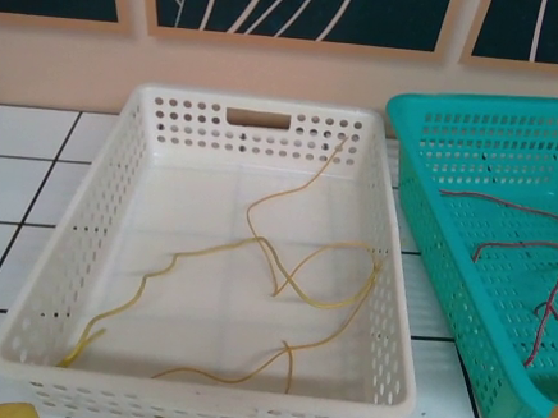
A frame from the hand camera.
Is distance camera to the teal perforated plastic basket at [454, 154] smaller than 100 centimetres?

Yes

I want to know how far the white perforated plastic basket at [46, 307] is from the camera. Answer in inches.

13.8

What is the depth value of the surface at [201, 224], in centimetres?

49.6

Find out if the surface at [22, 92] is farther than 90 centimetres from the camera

No

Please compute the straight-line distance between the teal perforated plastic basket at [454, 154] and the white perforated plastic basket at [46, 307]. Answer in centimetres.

42.1

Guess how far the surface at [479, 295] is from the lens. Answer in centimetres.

32.4

